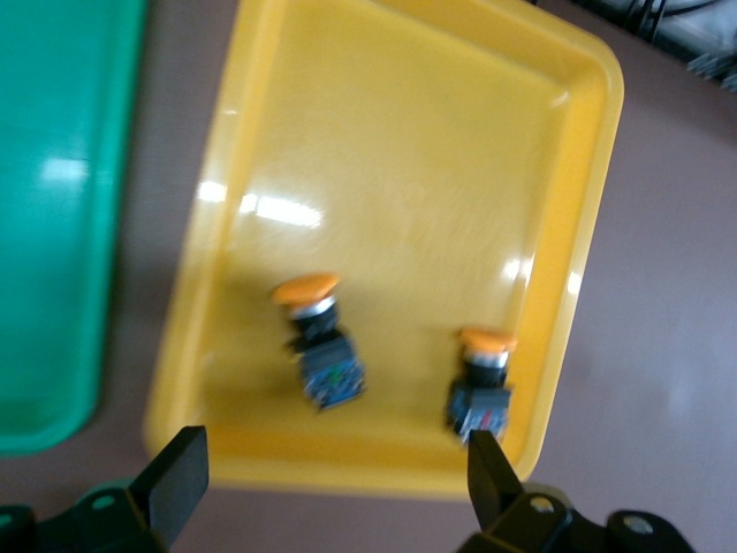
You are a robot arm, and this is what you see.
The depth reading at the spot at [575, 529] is 0.100 meters.
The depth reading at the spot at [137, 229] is 0.257 meters.
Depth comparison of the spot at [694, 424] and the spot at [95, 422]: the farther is the spot at [694, 424].
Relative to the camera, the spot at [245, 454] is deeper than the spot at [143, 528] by 0.174 meters.
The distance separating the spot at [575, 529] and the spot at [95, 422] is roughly 0.263 meters.
